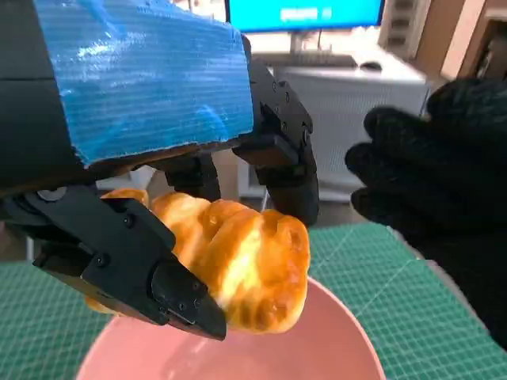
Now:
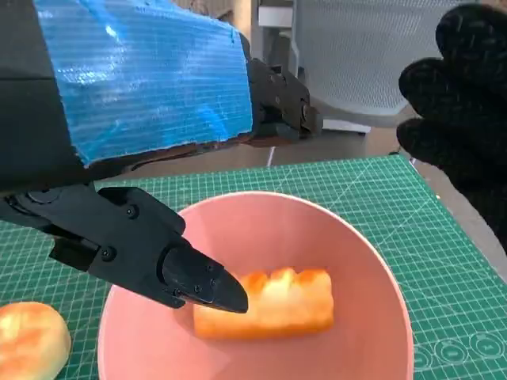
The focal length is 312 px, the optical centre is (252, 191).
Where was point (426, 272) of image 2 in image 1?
[416, 332]
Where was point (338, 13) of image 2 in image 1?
[312, 98]
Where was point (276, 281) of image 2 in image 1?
moved
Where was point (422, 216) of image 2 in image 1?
[406, 275]
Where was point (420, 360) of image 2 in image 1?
out of view
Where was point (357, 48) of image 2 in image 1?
[332, 127]
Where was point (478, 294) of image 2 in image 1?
[471, 353]
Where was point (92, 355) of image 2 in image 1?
out of view
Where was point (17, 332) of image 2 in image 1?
out of view
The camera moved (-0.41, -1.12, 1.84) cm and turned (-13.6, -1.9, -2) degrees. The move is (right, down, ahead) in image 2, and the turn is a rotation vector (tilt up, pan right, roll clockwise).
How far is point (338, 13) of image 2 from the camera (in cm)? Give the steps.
Match in image 1: (312, 98)
Lens distortion: small
With the camera's turn undone = (312, 98) rotated by (13.6, 1.9, 2) degrees = (335, 11)
Shift in x = 335 − 338 = -3 px, too small to triangulate
Depth by eye ≈ 78.4 cm
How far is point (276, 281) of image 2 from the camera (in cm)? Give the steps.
Match in image 1: it moved, so can't triangulate
Depth by eye ≈ 25.8 cm
